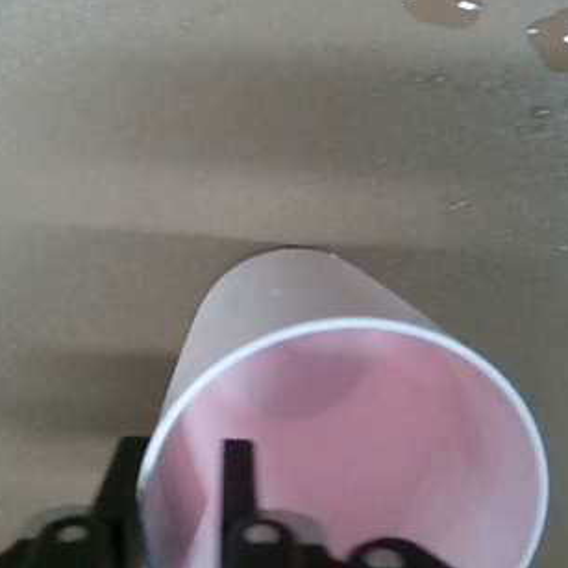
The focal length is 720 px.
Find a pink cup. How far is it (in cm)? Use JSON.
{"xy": [391, 433], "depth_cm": 19.0}
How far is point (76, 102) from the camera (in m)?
0.193
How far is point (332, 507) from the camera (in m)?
0.181
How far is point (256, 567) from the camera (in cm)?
11.2
